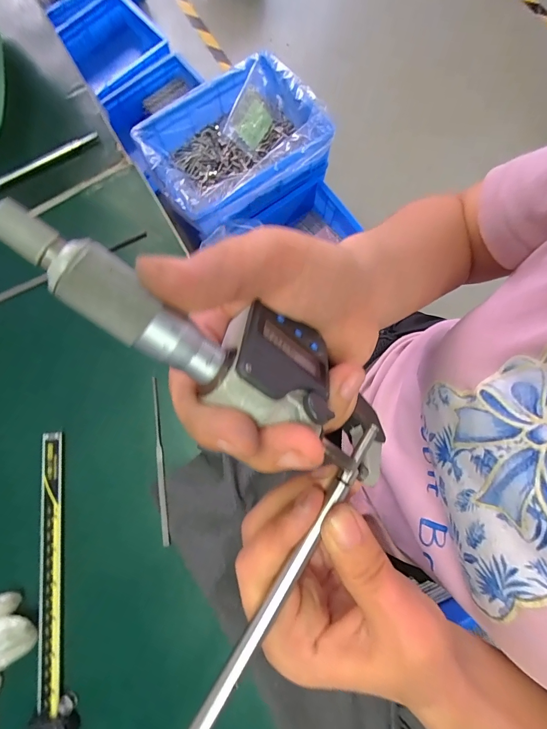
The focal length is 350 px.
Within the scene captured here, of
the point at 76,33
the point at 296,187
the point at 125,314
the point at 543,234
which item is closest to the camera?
the point at 125,314

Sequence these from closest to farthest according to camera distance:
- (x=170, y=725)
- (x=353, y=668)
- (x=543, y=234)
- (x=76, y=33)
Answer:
(x=353, y=668) → (x=543, y=234) → (x=170, y=725) → (x=76, y=33)

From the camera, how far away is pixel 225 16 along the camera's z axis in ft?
4.04

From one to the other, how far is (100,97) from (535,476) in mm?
1422

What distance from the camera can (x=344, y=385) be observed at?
0.14 metres

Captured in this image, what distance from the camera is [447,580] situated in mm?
241

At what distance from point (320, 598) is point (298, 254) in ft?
0.46

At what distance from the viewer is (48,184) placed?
14.28 inches

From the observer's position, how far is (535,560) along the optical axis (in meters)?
0.18

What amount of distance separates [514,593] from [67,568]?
31.6 cm

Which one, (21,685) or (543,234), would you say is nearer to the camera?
(543,234)

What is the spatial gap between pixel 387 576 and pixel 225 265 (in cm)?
12.6

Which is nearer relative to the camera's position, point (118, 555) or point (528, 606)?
point (528, 606)

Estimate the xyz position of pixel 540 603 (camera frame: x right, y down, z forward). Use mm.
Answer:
(130, 116, 171)

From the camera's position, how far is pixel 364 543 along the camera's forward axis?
13.7 centimetres

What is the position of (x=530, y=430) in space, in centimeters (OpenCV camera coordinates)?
(12.9, 3.3, 17.6)

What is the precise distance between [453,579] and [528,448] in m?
0.12

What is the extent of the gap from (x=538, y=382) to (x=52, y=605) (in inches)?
14.71

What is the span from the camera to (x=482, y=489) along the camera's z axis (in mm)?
200

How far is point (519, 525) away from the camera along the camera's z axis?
0.598 feet

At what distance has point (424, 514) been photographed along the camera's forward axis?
275 mm

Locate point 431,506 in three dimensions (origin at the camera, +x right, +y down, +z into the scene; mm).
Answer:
(123, 110, 272)

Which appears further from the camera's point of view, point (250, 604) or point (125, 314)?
point (250, 604)
